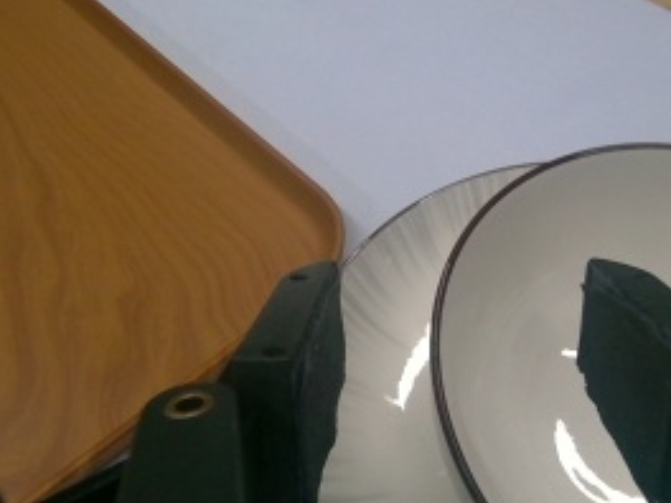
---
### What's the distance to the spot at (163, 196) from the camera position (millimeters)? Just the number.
234

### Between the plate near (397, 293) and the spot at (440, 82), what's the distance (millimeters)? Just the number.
136

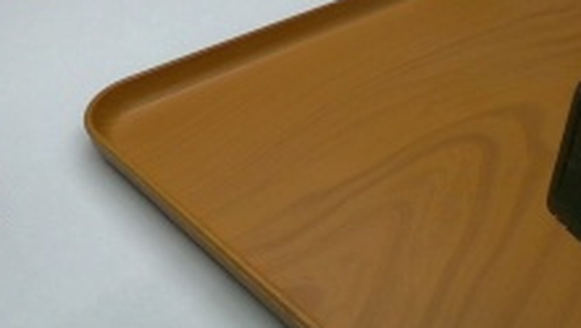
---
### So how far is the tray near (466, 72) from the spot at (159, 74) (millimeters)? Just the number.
145

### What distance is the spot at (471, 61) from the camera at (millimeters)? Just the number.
288

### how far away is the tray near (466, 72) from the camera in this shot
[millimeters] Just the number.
277

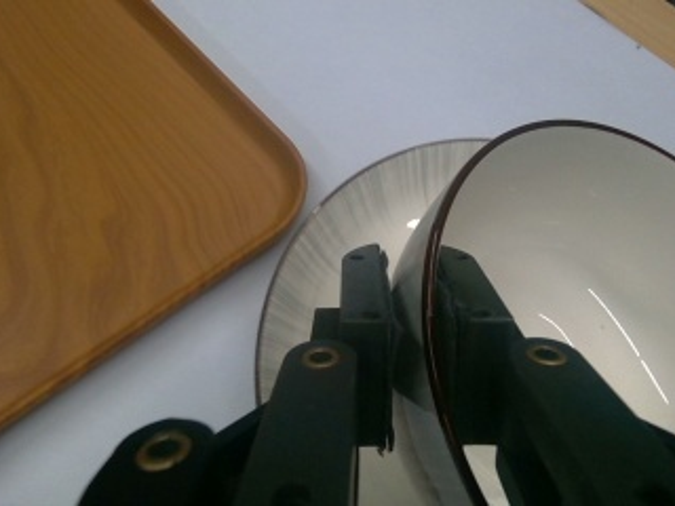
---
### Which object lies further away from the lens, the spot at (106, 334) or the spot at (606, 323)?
spot at (106, 334)

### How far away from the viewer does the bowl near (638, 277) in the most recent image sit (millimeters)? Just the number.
130

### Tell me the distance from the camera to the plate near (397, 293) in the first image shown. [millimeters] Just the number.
176

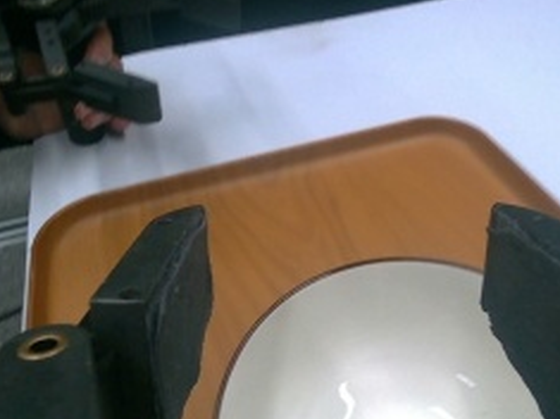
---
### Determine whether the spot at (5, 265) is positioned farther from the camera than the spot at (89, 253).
yes

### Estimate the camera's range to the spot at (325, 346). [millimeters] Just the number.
173

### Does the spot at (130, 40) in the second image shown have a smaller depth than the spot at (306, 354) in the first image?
no

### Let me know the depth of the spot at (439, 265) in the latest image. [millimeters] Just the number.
176

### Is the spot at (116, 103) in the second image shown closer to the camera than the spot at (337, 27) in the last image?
yes

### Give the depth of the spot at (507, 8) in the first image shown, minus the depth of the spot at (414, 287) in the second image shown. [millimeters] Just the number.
130

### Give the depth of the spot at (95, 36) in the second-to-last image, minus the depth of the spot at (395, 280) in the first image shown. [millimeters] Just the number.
56

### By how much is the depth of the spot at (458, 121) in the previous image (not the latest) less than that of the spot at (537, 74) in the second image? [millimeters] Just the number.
42

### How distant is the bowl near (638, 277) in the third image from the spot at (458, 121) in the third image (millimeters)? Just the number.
130

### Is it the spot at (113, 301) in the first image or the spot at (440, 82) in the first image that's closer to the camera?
spot at (113, 301) in the first image

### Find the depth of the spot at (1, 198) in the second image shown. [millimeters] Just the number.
202

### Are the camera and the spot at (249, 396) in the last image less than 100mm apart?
no

